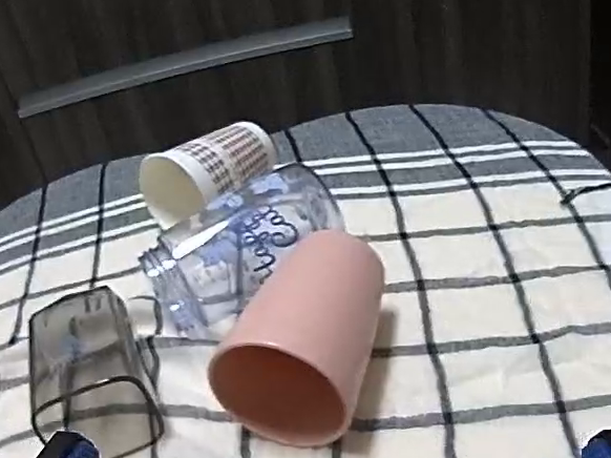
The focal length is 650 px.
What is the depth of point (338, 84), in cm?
106.8
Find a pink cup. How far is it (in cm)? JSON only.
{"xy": [286, 337], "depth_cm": 29.4}
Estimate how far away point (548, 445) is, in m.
0.301
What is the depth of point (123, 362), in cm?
35.9
